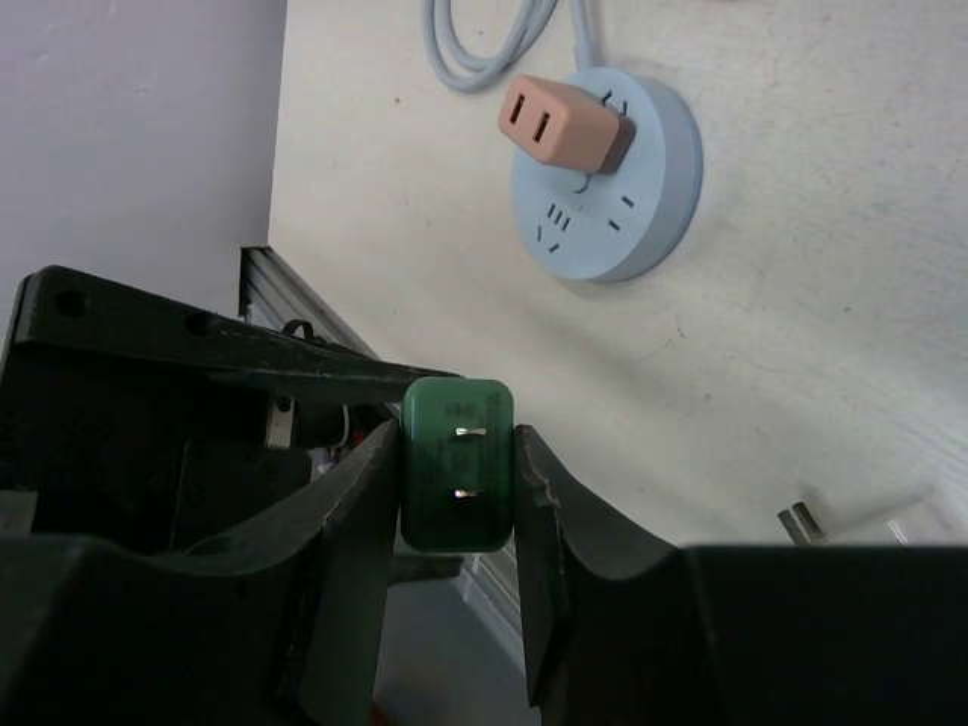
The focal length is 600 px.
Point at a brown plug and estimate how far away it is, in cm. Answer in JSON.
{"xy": [552, 120], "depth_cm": 23.9}
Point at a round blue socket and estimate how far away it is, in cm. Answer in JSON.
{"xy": [596, 227], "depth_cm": 28.5}
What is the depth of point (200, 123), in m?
0.659
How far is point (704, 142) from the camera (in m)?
0.268
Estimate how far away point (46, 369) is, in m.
0.162
